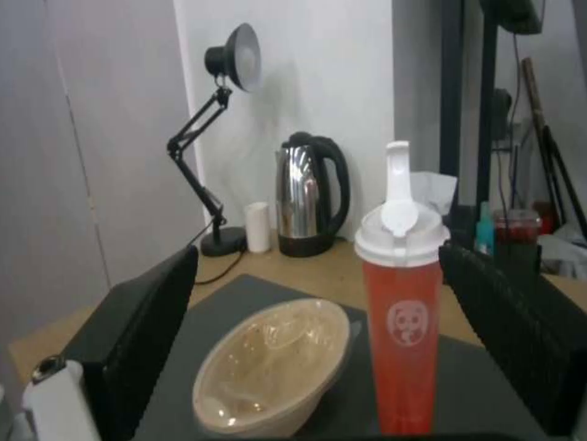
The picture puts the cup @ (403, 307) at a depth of 27 cm.
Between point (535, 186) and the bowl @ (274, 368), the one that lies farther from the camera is point (535, 186).
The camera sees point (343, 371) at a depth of 43 cm.
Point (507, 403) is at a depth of 35 cm.
